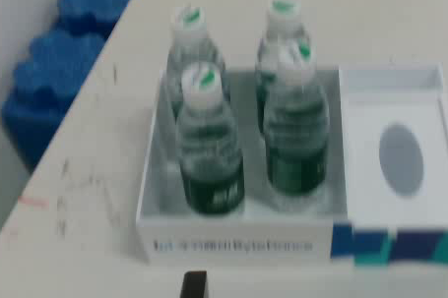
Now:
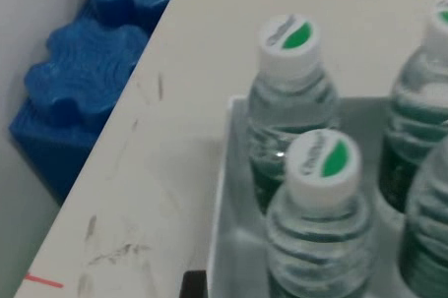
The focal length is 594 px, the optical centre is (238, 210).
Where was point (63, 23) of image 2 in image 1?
[41, 33]
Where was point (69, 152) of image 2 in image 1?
[42, 130]
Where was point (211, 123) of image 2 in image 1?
[151, 97]
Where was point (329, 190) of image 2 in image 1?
[206, 97]
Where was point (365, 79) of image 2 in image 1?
hidden
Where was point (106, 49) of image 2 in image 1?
[74, 51]
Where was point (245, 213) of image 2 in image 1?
[175, 154]
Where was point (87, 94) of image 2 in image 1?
[60, 83]
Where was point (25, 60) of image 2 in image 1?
[11, 60]
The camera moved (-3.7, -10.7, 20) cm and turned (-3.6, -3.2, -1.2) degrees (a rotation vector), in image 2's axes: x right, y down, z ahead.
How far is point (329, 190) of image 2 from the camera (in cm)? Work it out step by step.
Same point in image 1: (206, 97)
Lens distortion: small
Without the rotation = (206, 97) rotated by (3.6, 3.2, 1.2) degrees = (242, 58)
Disparity in y = 58 - 190 = -132 px
Pixels from centre = 58 - 210 = -152 px
Depth = (focal length × move down - pixels from centre × move ahead) / disparity = (594 × (-10.7) - (-152) × 20) / (-132) = (-6355.8 - (-3040)) / (-132) = -3315.8 / (-132) = 25.1 cm
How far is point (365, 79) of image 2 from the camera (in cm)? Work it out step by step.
Same point in image 1: hidden, so can't triangulate
Estimated depth ≈ 52.6 cm
